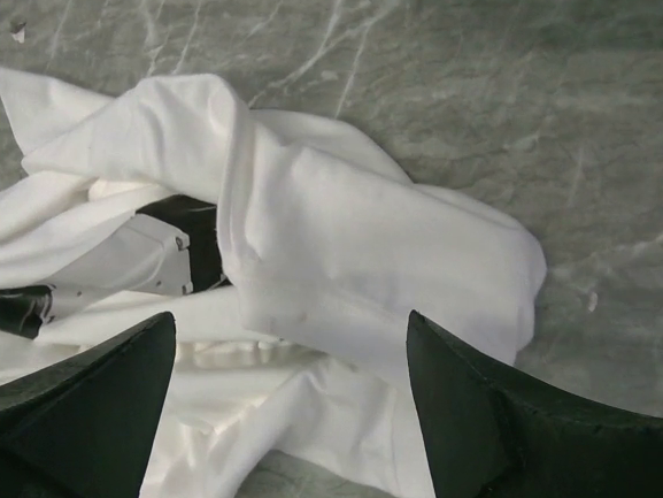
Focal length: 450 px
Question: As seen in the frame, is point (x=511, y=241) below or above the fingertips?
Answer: Above

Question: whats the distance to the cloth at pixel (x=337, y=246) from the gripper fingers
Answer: About 6.6 centimetres

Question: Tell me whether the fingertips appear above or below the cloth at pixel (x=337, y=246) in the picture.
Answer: Below

